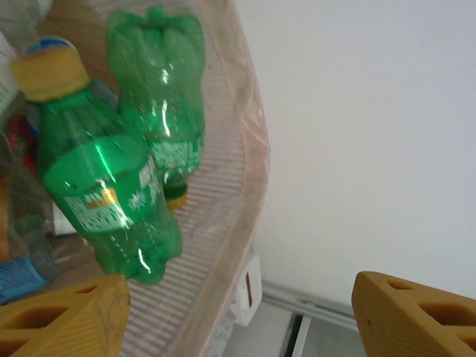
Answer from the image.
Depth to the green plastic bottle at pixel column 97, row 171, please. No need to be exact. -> Estimated at 15 cm.
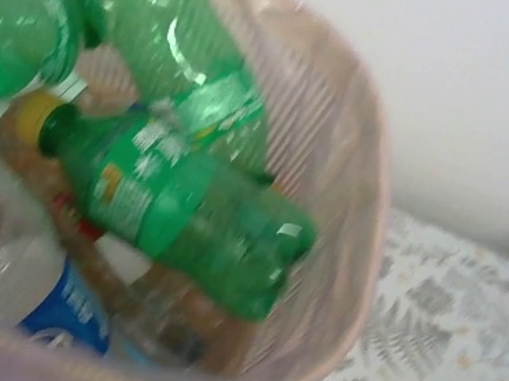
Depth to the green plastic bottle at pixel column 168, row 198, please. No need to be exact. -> Estimated at 25 cm.
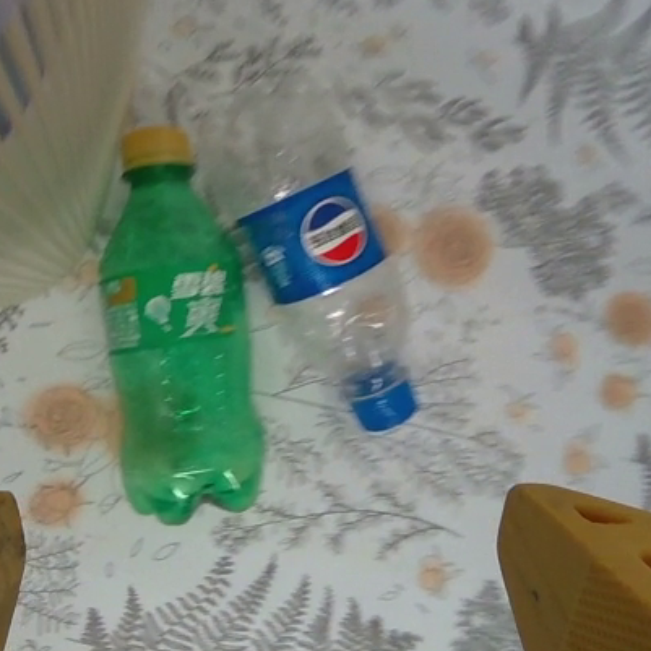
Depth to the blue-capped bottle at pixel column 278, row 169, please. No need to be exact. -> Estimated at 26 cm.
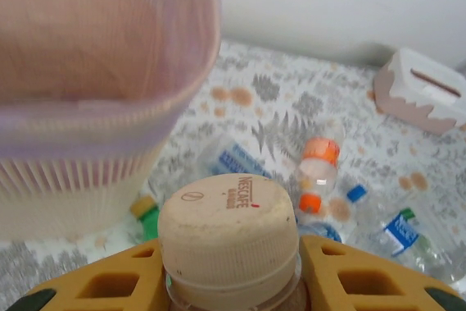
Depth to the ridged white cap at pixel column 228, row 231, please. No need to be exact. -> Estimated at 6 cm.
